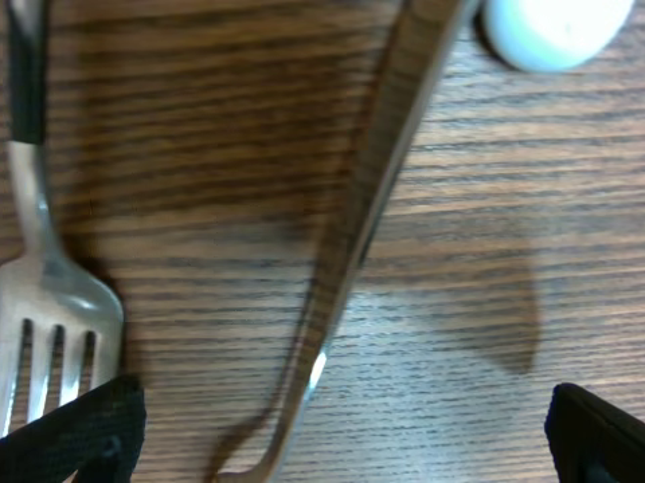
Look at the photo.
am i right that the point at (354, 427) is further from camera than the point at (391, 173) yes
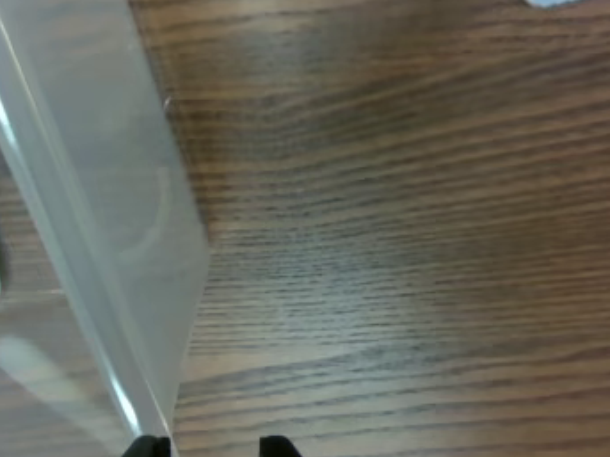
am i right that the point at (324, 52) is further from camera than the point at (315, 351) no
